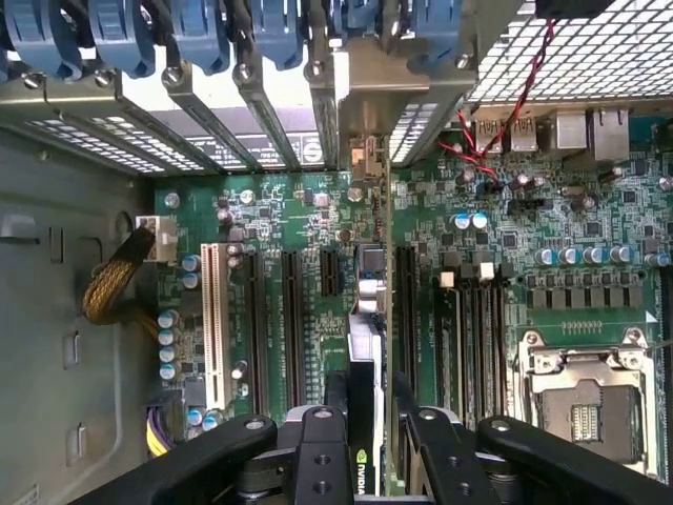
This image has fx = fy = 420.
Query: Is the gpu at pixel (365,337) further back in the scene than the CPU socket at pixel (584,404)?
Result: no
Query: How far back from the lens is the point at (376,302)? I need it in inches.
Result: I'd estimate 6.2 inches.
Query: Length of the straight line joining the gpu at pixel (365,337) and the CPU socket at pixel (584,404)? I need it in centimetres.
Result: Roughly 15.2 centimetres.
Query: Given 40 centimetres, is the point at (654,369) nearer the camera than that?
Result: yes
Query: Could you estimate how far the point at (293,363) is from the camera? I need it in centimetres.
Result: Close to 21.7 centimetres.
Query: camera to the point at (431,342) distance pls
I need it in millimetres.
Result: It's 223 millimetres away.
